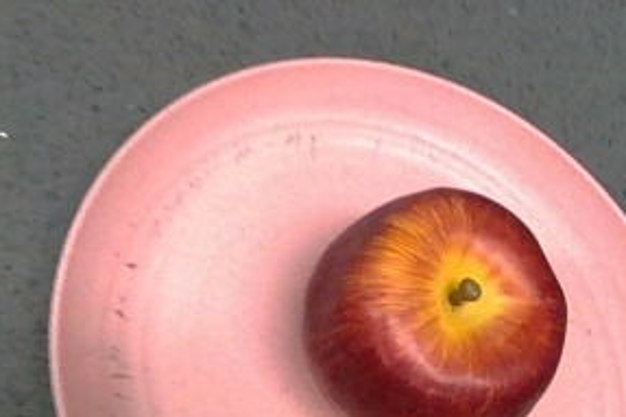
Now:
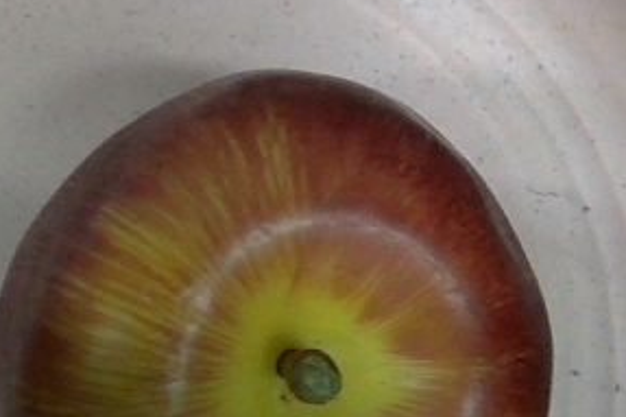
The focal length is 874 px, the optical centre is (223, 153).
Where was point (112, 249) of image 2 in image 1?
[394, 227]
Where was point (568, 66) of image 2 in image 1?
[579, 249]
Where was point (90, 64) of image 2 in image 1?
[326, 207]
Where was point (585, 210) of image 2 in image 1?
[589, 329]
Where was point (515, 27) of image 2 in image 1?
[551, 225]
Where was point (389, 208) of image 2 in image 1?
[501, 232]
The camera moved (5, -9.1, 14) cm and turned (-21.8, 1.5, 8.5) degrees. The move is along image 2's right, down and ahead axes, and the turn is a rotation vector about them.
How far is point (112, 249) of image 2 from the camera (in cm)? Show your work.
Match in image 1: (394, 227)
Lens distortion: small
With the camera's turn undone = (394, 227) rotated by (21.8, -1.5, -8.5) degrees = (361, -138)
Disparity in y = -138 - 249 = -387 px
Pixels from centre = -138 - 153 = -291 px
Depth = (focal length * move down - pixels from centre * move ahead) / disparity = (874 * (-9.1) - (-291) * 14) / (-387) = (-7953.4 - (-4074)) / (-387) = -3879.4 / (-387) = 10.0 cm
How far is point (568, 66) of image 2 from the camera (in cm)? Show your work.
Match in image 1: (579, 249)
Lens distortion: small
With the camera's turn undone = (579, 249) rotated by (21.8, -1.5, -8.5) degrees = (552, -143)
Disparity in y = -143 - 66 = -209 px
Pixels from centre = -143 - 153 = -296 px
Depth = (focal length * move down - pixels from centre * move ahead) / disparity = (874 * (-9.1) - (-296) * 14) / (-209) = (-7953.4 - (-4144)) / (-209) = -3809.4 / (-209) = 18.2 cm
